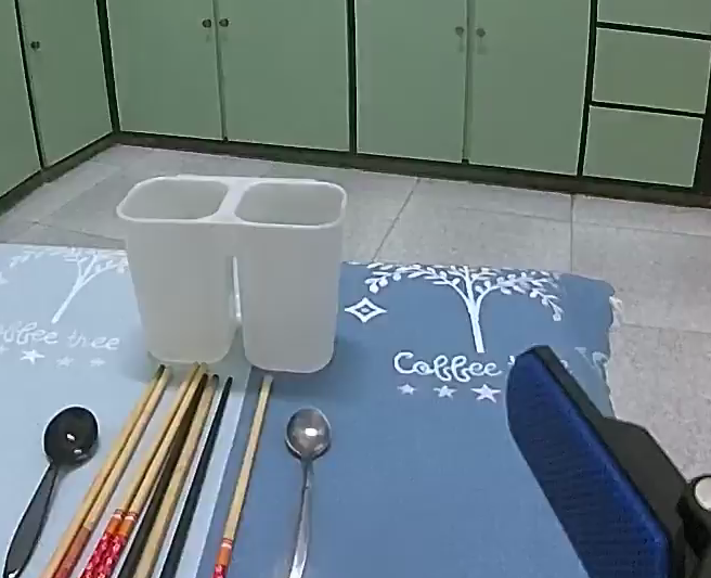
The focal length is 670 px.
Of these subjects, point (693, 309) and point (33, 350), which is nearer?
point (33, 350)

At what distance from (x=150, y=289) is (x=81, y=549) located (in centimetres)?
19.1

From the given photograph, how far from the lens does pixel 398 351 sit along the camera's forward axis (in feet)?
1.650

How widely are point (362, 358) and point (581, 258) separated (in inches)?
50.82

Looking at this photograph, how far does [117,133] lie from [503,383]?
2.227m

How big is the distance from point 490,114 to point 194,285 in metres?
1.650

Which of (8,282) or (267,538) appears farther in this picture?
(8,282)

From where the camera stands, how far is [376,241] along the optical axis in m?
1.727

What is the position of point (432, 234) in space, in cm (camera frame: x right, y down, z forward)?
(20.6, -14.0, 175.9)

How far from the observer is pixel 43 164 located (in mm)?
1978

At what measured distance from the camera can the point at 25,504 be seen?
35.2 cm

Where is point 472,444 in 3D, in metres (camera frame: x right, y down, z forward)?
(0.077, 0.101, 0.421)

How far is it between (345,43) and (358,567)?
6.020 ft

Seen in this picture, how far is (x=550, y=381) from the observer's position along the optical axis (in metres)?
0.113

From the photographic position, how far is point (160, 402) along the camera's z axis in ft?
1.460

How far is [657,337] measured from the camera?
1.357 metres

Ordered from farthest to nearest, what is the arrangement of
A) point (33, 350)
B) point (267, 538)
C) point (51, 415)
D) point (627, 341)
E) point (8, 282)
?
1. point (627, 341)
2. point (8, 282)
3. point (33, 350)
4. point (51, 415)
5. point (267, 538)

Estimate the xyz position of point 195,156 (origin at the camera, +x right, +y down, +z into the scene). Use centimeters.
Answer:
(-56.0, -46.2, 225.5)

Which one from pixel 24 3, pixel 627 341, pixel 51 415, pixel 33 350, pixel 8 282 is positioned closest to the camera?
pixel 51 415

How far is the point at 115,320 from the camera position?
521 mm

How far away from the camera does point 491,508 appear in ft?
1.227

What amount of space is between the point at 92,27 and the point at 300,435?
213.1cm

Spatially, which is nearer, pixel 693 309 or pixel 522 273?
pixel 522 273
